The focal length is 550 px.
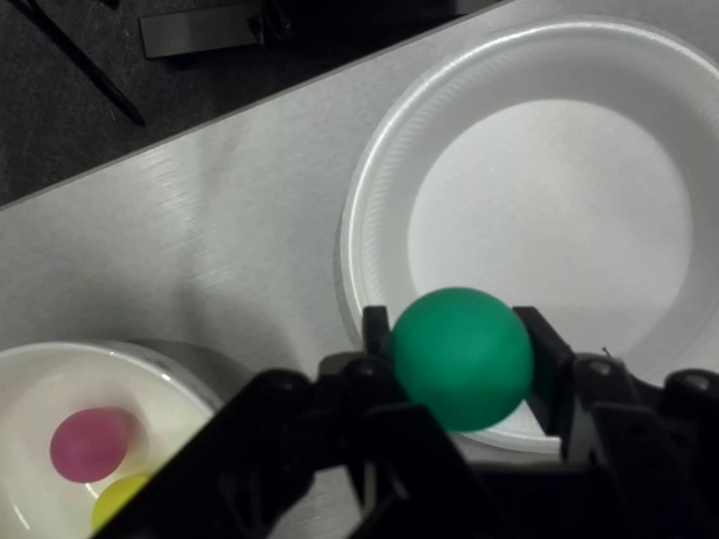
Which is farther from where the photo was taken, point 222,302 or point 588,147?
point 222,302

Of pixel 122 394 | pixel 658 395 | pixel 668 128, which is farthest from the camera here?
pixel 122 394

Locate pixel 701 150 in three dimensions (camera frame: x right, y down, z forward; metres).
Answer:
(0.176, -0.061, 0.288)

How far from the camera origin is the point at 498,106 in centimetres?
29.4

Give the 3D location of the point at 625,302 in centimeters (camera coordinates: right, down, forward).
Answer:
(14.9, 1.8, 31.2)

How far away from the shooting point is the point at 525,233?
307 millimetres

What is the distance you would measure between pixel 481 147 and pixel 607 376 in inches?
7.81

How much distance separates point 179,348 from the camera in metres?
0.326

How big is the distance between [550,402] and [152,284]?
9.87 inches

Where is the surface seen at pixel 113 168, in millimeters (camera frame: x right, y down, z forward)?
(-141, -58, 311)

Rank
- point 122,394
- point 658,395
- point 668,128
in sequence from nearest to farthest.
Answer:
point 658,395
point 668,128
point 122,394

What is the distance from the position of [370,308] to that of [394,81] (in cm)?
17.9

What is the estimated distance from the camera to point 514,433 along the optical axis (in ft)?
1.006

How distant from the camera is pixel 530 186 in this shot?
303 mm

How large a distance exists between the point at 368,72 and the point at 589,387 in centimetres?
22.8

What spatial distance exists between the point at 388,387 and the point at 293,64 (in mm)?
1004

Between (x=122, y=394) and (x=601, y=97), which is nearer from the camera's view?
(x=601, y=97)

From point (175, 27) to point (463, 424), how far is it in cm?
97.3

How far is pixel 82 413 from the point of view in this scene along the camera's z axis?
302mm

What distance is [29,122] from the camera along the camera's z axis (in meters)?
1.066

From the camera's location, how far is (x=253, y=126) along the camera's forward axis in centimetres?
30.6

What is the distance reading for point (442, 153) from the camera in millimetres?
301
